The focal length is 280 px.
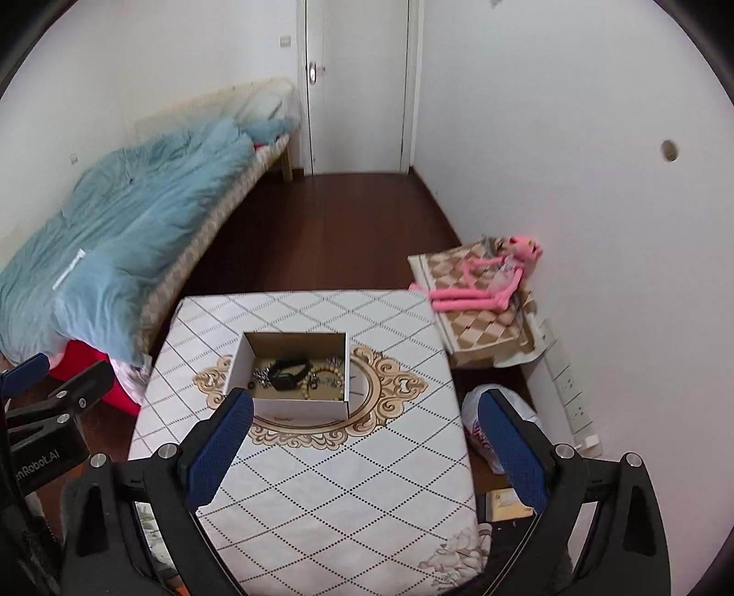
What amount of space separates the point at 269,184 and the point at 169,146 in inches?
39.40

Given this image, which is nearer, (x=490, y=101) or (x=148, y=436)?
(x=148, y=436)

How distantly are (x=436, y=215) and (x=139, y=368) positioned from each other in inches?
70.66

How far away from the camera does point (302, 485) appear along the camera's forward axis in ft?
1.106

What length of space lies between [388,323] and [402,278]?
0.831 metres

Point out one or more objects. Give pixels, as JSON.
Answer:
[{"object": "bag", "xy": [472, 410]}]

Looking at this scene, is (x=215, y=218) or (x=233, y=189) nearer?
(x=215, y=218)

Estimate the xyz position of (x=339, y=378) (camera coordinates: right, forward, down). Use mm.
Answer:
(-42, 459, 110)

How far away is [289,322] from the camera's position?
1.783 ft

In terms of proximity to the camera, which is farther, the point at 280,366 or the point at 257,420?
the point at 280,366

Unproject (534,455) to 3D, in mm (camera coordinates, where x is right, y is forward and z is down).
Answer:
(52, 67, 44)

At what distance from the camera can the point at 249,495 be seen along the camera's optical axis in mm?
318

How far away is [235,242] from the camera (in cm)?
154.8

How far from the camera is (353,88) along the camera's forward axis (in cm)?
174.3

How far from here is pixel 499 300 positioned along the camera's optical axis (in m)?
0.757

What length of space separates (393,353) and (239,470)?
0.326 m

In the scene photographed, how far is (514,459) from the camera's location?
0.078m

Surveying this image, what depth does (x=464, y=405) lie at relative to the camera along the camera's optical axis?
32.51 inches
